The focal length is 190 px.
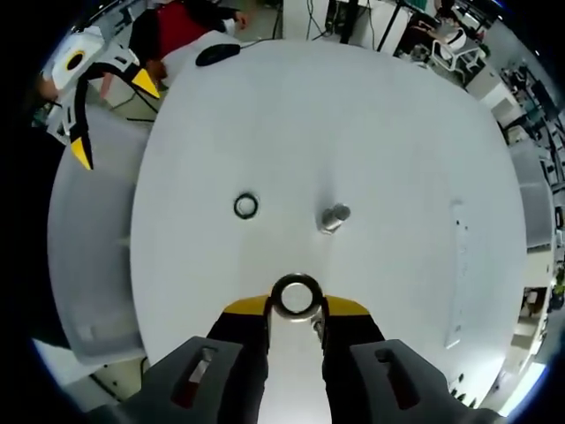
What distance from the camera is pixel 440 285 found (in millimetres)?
221

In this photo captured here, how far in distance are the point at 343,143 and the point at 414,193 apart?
0.14 m

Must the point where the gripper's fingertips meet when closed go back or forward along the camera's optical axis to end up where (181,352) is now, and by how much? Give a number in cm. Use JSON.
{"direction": "back", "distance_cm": 7.8}

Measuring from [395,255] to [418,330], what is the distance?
14.6 cm

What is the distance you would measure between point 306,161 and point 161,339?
1.187 feet

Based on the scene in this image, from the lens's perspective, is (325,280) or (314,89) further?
(314,89)

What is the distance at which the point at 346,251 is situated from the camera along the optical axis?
0.759 ft

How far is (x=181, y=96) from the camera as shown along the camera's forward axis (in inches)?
11.03

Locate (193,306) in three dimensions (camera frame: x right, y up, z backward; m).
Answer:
(-0.132, -0.126, -0.213)

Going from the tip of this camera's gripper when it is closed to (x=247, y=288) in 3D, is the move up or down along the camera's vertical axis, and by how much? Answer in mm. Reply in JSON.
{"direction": "down", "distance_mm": 30}

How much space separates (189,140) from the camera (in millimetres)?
259

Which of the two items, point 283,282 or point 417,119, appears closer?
point 283,282

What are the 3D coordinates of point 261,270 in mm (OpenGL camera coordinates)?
(-34, -69, -225)

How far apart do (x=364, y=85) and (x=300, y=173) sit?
0.25m

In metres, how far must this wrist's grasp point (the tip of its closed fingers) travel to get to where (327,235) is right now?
0.12

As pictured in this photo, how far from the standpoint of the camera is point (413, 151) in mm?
263

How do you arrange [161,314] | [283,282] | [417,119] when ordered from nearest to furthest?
[283,282]
[161,314]
[417,119]

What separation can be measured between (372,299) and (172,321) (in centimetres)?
29.1

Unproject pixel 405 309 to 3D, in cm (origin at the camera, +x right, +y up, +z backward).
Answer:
(17.4, -14.0, -21.5)

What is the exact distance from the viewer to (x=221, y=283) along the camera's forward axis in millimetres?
221

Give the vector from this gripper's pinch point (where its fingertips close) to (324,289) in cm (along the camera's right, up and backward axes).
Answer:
(4.0, -3.1, -9.6)

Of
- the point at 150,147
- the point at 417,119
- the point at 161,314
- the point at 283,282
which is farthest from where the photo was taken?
the point at 417,119

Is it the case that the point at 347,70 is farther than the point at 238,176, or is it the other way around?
the point at 347,70

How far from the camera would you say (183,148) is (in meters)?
0.26

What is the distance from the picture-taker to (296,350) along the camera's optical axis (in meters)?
0.20

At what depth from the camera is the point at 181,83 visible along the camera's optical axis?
0.29 meters

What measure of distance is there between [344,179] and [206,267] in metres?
0.22
